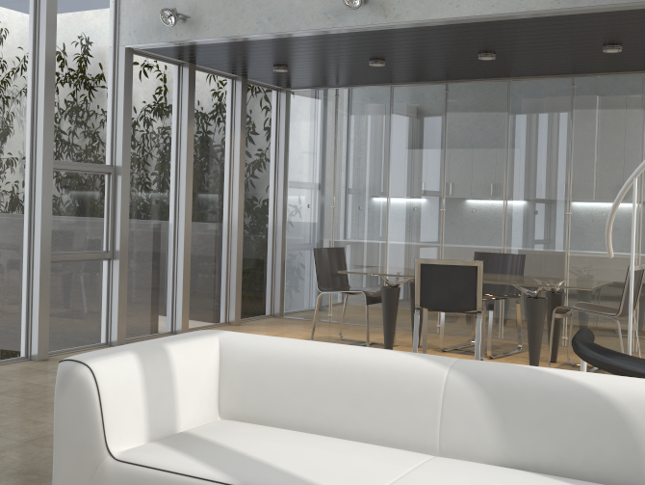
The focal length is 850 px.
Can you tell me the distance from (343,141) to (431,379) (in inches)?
260

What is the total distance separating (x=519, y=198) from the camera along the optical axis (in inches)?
343

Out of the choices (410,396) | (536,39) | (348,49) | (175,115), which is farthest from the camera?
(175,115)

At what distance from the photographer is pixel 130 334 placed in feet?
26.4

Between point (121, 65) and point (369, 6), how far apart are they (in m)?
2.48

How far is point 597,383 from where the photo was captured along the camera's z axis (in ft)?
9.94

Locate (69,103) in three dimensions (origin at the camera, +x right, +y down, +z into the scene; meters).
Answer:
(-2.14, -1.18, 7.25)

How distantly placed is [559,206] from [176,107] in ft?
12.9

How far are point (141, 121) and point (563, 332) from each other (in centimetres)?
459

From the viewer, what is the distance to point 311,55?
779 centimetres

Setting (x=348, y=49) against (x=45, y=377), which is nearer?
(x=45, y=377)

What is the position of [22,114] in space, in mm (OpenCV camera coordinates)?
(-2388, -1021, 6824)

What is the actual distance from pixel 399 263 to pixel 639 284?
2.97 metres

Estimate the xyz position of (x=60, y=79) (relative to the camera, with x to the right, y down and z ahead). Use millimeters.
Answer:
(-2190, -1360, 7143)

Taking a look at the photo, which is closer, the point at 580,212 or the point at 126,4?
the point at 126,4

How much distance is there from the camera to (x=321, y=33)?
6729 millimetres

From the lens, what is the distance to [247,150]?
9.60 metres

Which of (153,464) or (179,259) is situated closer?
(153,464)

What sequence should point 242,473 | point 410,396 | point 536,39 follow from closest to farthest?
point 242,473, point 410,396, point 536,39

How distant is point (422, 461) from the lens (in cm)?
311

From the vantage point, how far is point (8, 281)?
22.3 ft

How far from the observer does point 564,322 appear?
848 cm

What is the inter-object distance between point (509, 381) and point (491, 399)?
0.10 m
